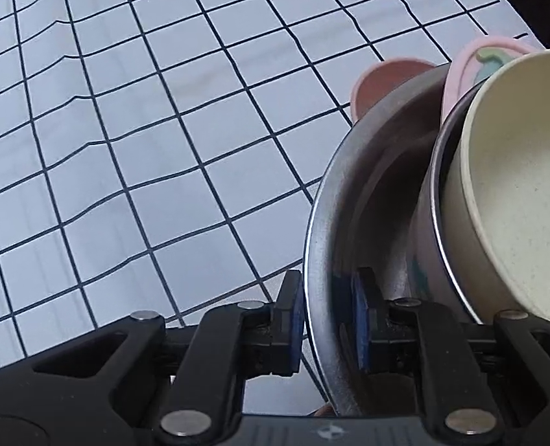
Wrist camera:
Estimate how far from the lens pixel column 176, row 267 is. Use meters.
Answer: About 0.260 meters from the camera.
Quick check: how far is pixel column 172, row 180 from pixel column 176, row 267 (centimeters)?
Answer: I'd say 5.2 centimeters.
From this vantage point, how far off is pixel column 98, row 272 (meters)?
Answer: Roughly 0.259 meters.
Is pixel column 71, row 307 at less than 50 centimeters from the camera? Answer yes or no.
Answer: yes
